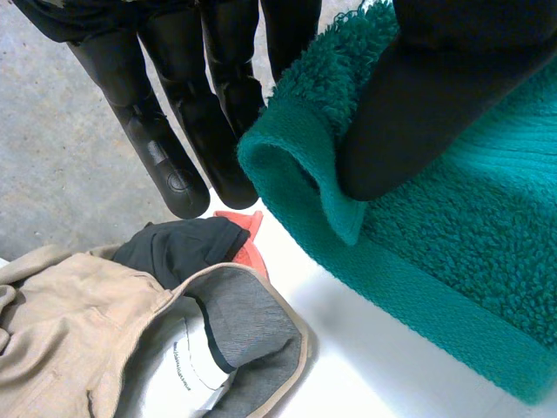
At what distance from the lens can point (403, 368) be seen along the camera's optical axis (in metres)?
0.158

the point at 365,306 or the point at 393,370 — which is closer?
the point at 393,370

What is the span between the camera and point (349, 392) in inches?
6.70

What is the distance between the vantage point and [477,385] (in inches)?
5.28

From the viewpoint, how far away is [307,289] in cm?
24.0

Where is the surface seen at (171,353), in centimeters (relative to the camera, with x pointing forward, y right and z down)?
(19.6, -6.2, 8.2)

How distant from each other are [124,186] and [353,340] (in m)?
0.502

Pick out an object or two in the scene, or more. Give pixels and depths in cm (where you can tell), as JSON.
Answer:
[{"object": "beige garment", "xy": [70, 331], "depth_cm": 25.8}, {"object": "green towel", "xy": [453, 243]}]

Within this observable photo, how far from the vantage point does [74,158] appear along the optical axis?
536 mm

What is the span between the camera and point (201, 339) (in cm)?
19.3

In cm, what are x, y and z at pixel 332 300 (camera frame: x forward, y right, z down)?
(21.8, 3.4, 5.6)

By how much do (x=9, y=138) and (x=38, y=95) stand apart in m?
0.077

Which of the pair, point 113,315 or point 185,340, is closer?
point 185,340

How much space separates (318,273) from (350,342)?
63 mm

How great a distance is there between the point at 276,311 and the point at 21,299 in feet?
0.941

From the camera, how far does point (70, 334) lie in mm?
256

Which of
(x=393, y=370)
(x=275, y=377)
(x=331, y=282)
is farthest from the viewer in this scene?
(x=331, y=282)

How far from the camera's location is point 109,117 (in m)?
0.534
